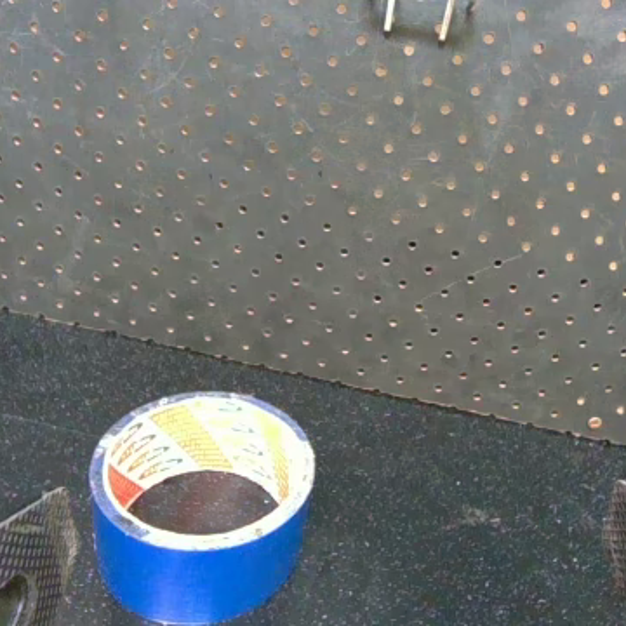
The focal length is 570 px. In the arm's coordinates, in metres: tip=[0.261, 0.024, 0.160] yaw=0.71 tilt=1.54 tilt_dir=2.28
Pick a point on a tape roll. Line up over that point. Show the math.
Tape roll: at (183, 579)
Going straight down, the gripper lands: below the image
Error right in the image: about -0.039 m
Error up in the image: about 0.062 m
Image right, in the arm's axes = (cos(yaw), sin(yaw)) = (cos(0.71), sin(0.71)) = (0.758, 0.652)
Image up, in the arm's axes = (-sin(yaw), cos(yaw)) = (-0.652, 0.758)
Move = error right * image right + error up * image up = -0.039 * (0.758, 0.652) + 0.062 * (-0.652, 0.758) = (-0.070, 0.022) m
Target = tip + move = (0.261, 0.024) + (-0.070, 0.022) = (0.191, 0.046) m
Length of the move = sqrt((-0.070)^2 + 0.022^2) = 0.073 m
Already lined up (within 0.02 m)? 0.073 >= 0.02, so no
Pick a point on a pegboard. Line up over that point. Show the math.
Pegboard: at (539, 223)
Going straight down, the gripper lands: below the image
Error right in the image: about 0.111 m
Error up in the image: about 0.235 m
Image right, in the arm's axes = (cos(yaw), sin(yaw)) = (cos(0.71), sin(0.71)) = (0.758, 0.652)
Image up, in the arm's axes = (-sin(yaw), cos(yaw)) = (-0.652, 0.758)
Move = error right * image right + error up * image up = 0.111 * (0.758, 0.652) + 0.235 * (-0.652, 0.758) = (-0.069, 0.251) m
Target = tip + move = (0.261, 0.024) + (-0.069, 0.251) = (0.192, 0.275) m
Length of the move = sqrt((-0.069)^2 + 0.251^2) = 0.260 m
Already lined up (within 0.02 m)? 0.260 >= 0.02, so no
